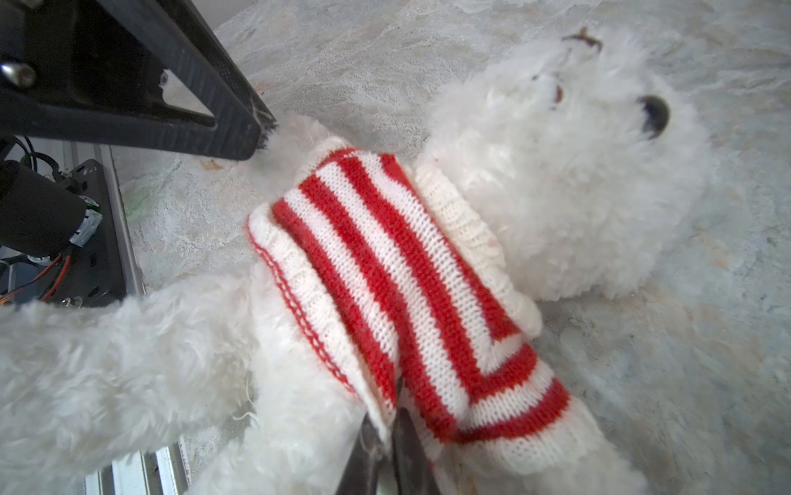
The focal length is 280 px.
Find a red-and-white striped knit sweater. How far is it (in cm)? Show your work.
Pixel: (394, 306)
Opposite edges: (346, 386), (483, 281)
Apparent size = sqrt((483 - 346)**2 + (386 - 281)**2) = 173 px
Physical size ~ 5.5 cm
Depth = focal length * physical size / apparent size = 280 * 5.5 / 173 = 8.9 cm
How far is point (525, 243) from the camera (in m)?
0.107
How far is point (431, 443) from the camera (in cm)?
9.0
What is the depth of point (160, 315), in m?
0.120
